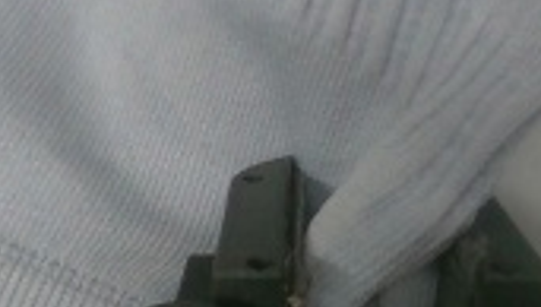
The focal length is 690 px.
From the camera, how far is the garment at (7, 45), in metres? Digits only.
0.110
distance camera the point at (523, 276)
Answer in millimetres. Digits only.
70
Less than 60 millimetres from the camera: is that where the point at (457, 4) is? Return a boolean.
false
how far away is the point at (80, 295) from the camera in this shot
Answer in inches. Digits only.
4.0
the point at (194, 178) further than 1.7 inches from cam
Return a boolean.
true
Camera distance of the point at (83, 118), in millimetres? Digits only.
109
